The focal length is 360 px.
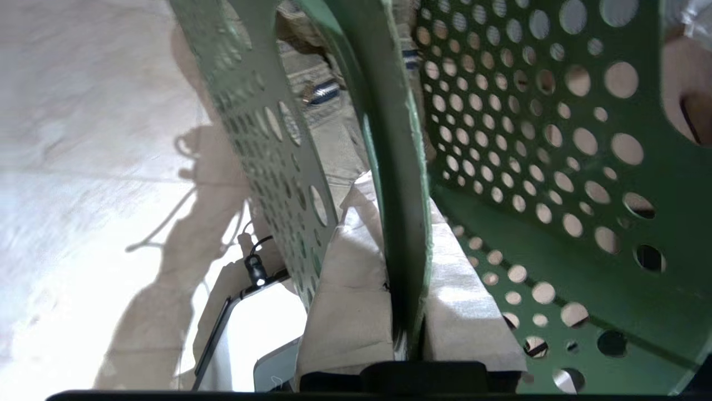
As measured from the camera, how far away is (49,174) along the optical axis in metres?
0.68

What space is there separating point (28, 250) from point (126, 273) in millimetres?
169

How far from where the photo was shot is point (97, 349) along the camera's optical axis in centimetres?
69.6

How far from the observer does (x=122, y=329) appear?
2.351 feet

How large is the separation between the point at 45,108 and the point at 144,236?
0.28 meters

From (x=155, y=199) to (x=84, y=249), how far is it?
158 mm

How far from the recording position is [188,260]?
29.79 inches

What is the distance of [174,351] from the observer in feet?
2.37

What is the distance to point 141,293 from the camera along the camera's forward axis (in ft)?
2.38

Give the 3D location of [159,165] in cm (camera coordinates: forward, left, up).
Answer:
(74.1, 40.8, 8.0)

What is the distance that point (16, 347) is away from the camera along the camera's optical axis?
2.155 feet

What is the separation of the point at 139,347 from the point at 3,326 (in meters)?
0.23

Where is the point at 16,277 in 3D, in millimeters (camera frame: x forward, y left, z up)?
(661, 629, -137)

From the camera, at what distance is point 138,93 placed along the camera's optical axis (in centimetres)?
63.3

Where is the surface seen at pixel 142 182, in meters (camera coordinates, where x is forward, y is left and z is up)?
(0.730, 0.436, 0.042)

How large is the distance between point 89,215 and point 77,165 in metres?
0.10

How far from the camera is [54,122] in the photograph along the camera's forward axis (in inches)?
23.00

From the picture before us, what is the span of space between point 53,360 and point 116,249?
0.750 ft
